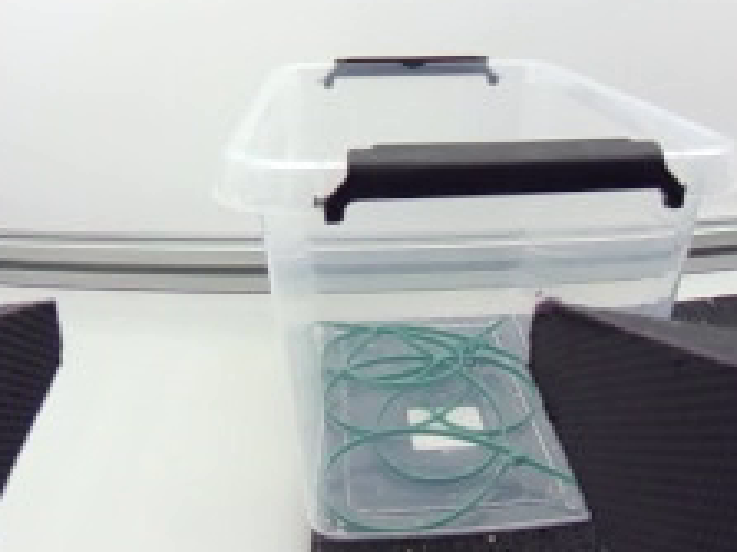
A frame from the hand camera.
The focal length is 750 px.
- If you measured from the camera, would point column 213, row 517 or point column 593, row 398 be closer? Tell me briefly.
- Should be point column 593, row 398.
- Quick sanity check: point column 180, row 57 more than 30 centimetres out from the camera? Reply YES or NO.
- YES
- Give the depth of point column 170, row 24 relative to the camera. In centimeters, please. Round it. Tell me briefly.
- Approximately 58 centimetres.
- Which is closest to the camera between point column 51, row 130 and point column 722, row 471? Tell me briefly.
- Point column 722, row 471 is the nearer one.
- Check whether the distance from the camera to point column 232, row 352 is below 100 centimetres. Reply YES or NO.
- YES
